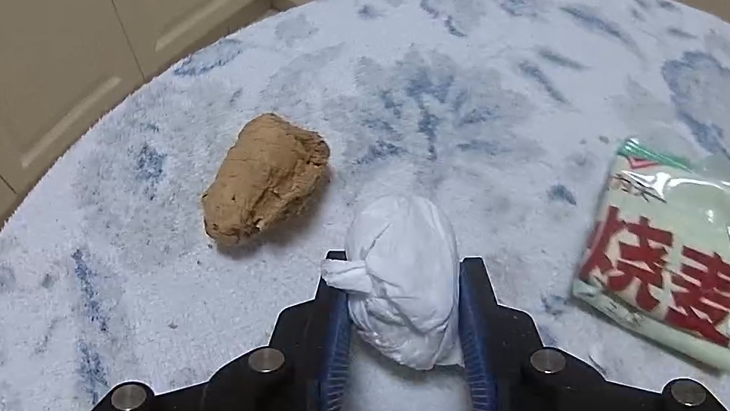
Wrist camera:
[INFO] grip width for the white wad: 1.2 inches
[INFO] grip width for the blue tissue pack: blue tissue pack not visible
